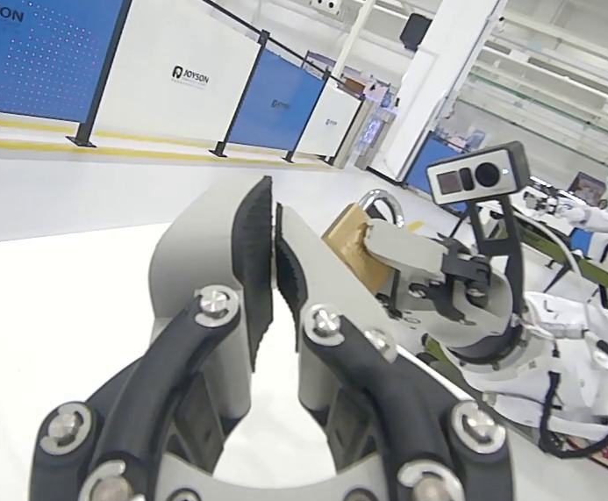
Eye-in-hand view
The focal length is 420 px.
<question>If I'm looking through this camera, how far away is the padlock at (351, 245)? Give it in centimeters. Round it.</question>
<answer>The depth is 23 cm.</answer>
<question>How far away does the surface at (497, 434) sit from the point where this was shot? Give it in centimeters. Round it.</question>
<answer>Maybe 8 cm.</answer>
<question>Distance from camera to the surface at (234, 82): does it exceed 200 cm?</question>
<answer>yep</answer>
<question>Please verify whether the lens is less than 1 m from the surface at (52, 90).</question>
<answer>nope</answer>
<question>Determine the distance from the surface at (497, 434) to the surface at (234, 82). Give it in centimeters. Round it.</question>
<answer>About 373 cm.</answer>
